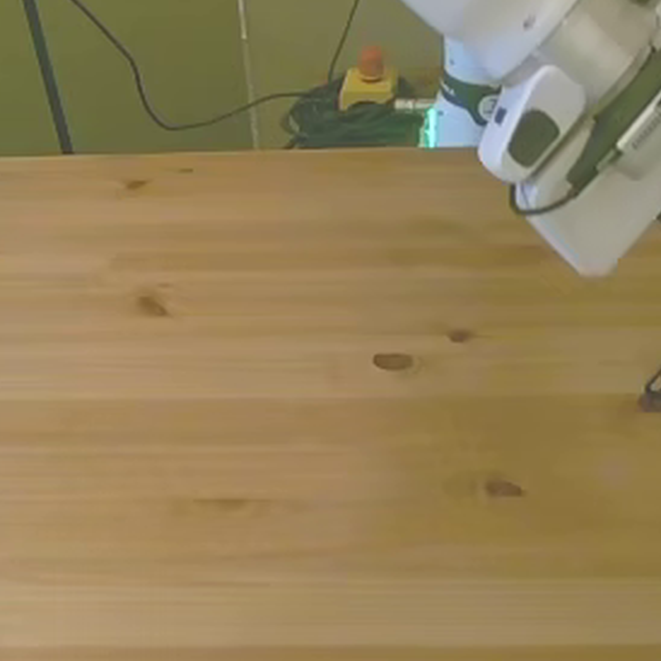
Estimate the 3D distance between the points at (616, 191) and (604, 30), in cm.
9.7
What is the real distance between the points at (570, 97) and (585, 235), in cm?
8.6
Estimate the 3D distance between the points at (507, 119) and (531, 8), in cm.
6.8
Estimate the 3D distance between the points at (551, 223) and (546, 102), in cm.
7.2
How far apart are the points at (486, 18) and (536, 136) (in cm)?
7.2
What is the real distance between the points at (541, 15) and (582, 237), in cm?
13.3
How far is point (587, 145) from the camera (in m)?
0.55
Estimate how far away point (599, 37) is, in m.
0.52
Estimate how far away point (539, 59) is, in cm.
52.2
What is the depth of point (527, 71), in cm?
52.9
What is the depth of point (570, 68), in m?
0.52
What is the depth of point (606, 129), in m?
0.55
